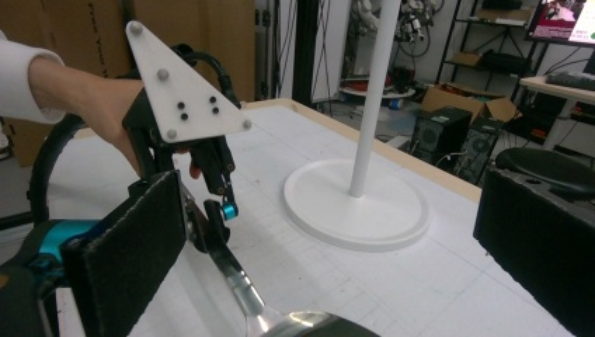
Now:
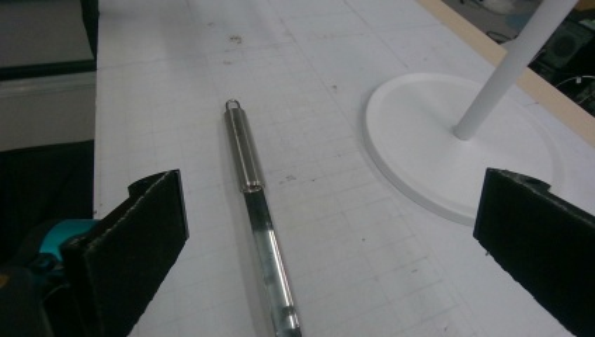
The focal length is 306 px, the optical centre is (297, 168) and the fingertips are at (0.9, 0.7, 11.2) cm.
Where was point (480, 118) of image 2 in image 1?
[362, 179]
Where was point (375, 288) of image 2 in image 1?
[315, 309]
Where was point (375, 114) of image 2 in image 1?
[291, 191]
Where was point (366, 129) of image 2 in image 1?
[286, 203]
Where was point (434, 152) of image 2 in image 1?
[339, 208]
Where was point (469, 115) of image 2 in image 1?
[355, 180]
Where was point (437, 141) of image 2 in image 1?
[339, 201]
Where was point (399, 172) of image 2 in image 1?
[316, 226]
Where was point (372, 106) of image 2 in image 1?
[287, 187]
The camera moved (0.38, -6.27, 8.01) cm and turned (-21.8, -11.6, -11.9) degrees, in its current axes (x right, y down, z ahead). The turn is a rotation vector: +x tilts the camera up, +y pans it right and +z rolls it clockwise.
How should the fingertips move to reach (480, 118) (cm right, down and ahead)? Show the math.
Match in image 1: (362, 179)
Lens distortion: small
With the camera's turn undone = (362, 179) rotated by (21.8, 11.6, 11.9) degrees = (445, 78)
Parallax in y = 78 − 118 = -40 px
Pixels from centre = 78 − 168 = -90 px
Depth = (focal length × move down − pixels from centre × move ahead) / parallax = (306 × (-6.27) − (-90) × 8.01) / (-40) = (-1918.62 − (-720.9)) / (-40) = -1197.72 / (-40) = 29.9 cm
Right of the camera ≈ 18.0 cm
Down from the camera ≈ -4.9 cm
Offset = (right, down, depth) − fingertips = (18.0, -4.9, 29.9) − (0.9, 0.7, 11.2) = (17.1, -5.6, 18.7) cm
Between the fingers? no
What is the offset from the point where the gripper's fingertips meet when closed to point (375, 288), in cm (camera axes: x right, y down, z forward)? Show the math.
Match in image 1: (315, 309)
Lens distortion: small
With the camera's turn undone = (315, 309) rotated by (21.8, 11.6, 11.9) degrees = (358, 193)
Parallax in y = 193 − 288 = -95 px
Pixels from centre = 193 − 168 = 25 px
Depth = (focal length × move down − pixels from centre × move ahead) / parallax = (306 × (-6.27) − 25 × 8.01) / (-95) = (-1918.62 − 200.25) / (-95) = -2118.87 / (-95) = 22.3 cm
Right of the camera = (x − centre x) × depth / focal length = (375 − 297) × 22.3 / 306 = 5.7 cm
Down from the camera = (y − centre y) × depth / focal length = (288 − 168) × 22.3 / 306 = 8.7 cm
Offset = (right, down, depth) − fingertips = (5.7, 8.7, 22.3) − (0.9, 0.7, 11.2) = (4.8, 8.0, 11.1) cm
Between the fingers? no
